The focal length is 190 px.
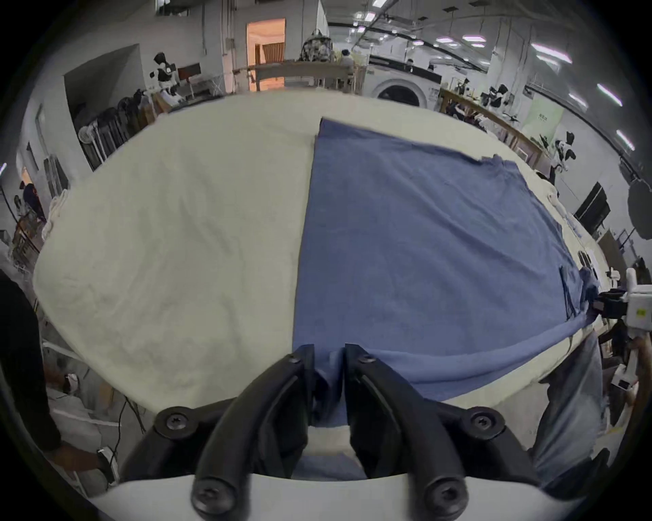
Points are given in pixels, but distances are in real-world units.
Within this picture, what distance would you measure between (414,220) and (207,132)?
1.558 ft

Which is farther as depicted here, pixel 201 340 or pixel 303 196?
pixel 303 196

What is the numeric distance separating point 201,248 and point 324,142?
25.8 cm

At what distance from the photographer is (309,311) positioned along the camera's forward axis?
0.548 ft

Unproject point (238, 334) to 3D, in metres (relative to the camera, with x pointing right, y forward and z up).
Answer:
(-0.077, 0.152, -0.065)

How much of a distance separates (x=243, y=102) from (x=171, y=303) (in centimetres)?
76.0

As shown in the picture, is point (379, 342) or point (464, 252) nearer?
point (379, 342)

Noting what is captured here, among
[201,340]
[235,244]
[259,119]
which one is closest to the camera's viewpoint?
[201,340]

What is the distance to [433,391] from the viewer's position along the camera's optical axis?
5.37 inches

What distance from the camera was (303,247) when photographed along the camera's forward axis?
195 mm

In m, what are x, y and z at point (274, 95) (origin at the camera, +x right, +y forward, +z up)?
(-0.220, 0.611, 0.708)

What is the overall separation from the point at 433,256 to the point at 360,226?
93mm

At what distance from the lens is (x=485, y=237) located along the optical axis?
0.730 feet

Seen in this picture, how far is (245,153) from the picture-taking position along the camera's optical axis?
27.1 cm

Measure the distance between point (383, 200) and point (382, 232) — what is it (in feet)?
0.175

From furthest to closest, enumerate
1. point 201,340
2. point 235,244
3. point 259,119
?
point 259,119, point 235,244, point 201,340

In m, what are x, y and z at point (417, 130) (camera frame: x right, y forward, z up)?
(0.263, 0.438, 0.379)

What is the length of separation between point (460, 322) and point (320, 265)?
6.31 inches

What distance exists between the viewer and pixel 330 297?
0.572 ft

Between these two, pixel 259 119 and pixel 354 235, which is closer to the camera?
pixel 354 235

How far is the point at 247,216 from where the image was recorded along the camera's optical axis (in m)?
0.201

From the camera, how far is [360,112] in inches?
18.71

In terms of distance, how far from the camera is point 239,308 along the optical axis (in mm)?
163
